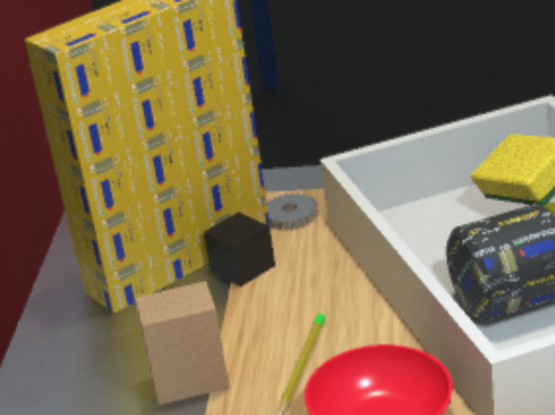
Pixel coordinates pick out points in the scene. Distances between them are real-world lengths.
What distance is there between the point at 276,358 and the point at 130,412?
0.454ft

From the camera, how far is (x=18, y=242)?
237.2 cm

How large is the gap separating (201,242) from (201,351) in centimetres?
20.9

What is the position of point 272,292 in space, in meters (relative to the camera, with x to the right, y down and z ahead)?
(-0.005, 0.081, 1.320)

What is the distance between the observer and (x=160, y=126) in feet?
4.203

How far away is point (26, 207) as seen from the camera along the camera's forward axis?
2.427 meters

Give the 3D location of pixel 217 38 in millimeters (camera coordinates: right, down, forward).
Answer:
(-56, -159, 1289)

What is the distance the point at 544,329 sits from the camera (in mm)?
1210

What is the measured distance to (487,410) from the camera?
3.612ft

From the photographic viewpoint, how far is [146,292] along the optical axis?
1338 millimetres

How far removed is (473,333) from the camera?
109.8 cm

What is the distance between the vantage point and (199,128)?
4.304ft
